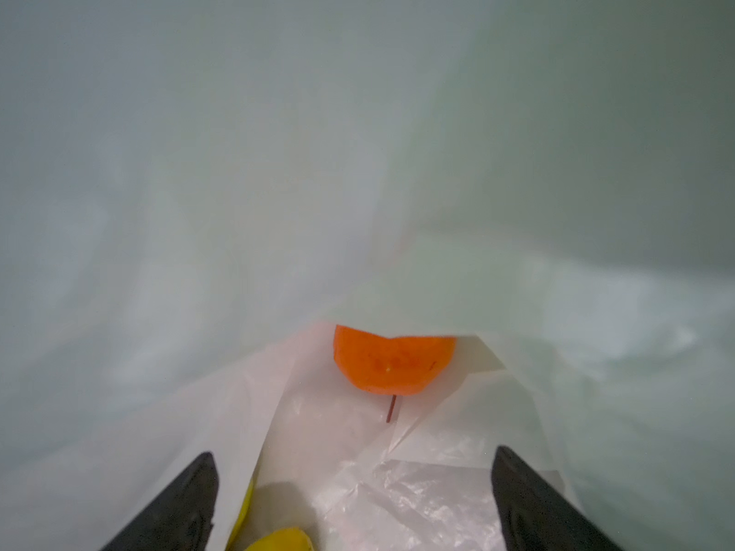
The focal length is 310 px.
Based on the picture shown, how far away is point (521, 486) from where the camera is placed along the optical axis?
0.077 metres

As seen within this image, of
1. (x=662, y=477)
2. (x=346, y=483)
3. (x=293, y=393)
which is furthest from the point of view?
(x=293, y=393)

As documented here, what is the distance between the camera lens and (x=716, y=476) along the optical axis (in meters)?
0.132

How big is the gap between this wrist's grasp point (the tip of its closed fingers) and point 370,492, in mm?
95

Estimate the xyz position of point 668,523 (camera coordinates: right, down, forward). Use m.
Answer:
(0.124, 0.096, 0.132)

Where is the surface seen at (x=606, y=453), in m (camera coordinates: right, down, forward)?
(0.108, 0.076, 0.145)

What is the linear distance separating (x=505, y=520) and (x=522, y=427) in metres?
0.082

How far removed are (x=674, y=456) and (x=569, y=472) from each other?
41 millimetres

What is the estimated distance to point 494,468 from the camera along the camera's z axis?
0.091 metres

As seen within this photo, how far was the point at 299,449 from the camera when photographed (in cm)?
18.6

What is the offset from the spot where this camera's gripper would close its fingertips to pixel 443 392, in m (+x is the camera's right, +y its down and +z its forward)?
(0.048, 0.007, 0.079)

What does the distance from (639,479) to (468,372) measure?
79 mm

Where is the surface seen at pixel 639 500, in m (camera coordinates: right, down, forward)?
(0.116, 0.091, 0.137)

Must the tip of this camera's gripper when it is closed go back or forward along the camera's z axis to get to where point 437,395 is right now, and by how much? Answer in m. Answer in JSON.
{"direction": "forward", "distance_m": 0.080}

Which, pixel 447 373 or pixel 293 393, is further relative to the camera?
pixel 293 393

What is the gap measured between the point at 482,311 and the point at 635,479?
92 millimetres

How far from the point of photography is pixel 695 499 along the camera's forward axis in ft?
0.433

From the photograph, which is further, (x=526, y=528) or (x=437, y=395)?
(x=437, y=395)

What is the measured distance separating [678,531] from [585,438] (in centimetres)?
4.1

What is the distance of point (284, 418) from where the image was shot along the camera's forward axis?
0.195 m

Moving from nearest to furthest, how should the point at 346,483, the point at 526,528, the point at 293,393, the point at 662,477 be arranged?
the point at 526,528 < the point at 662,477 < the point at 346,483 < the point at 293,393

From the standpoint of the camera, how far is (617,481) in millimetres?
141

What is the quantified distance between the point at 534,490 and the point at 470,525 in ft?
0.328

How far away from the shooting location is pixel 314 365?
0.657 ft

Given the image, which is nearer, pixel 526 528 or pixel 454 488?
pixel 526 528

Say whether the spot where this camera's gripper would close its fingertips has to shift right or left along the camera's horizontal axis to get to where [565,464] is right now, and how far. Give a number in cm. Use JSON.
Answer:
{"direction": "right", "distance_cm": 9.8}

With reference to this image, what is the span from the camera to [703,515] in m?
0.130
